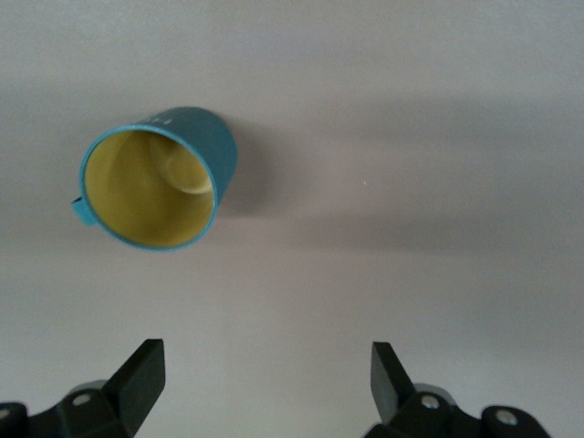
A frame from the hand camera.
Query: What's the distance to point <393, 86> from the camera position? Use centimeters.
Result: 27.2 centimeters
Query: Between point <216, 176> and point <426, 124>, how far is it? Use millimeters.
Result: 175 millimeters
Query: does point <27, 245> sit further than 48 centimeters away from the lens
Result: no
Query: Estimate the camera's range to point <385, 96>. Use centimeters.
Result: 27.5 centimeters
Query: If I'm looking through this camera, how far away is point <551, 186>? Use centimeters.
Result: 30.5 centimeters
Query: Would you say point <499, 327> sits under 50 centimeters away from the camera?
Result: yes
